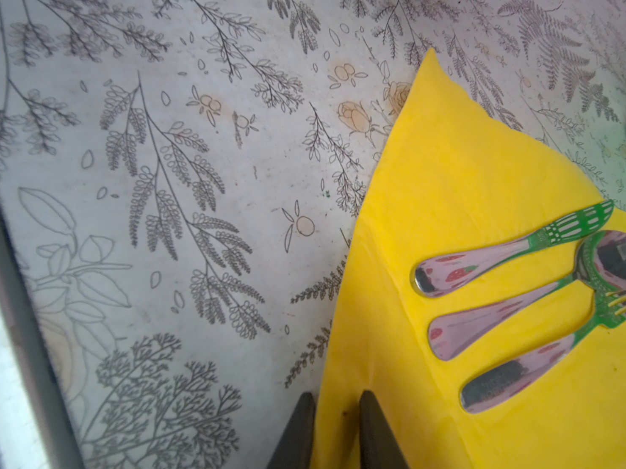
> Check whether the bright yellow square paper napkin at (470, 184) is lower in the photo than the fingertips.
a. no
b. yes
a. no
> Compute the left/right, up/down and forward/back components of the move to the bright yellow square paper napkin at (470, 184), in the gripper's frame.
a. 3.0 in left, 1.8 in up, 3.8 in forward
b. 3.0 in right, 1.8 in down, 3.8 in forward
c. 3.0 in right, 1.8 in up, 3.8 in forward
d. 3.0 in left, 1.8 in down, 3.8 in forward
c. 3.0 in right, 1.8 in up, 3.8 in forward
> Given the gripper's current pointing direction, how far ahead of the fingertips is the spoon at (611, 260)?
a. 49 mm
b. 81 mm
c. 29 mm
b. 81 mm
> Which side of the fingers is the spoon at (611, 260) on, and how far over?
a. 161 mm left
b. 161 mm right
b. 161 mm right
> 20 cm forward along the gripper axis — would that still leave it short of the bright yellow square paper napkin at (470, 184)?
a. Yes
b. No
b. No
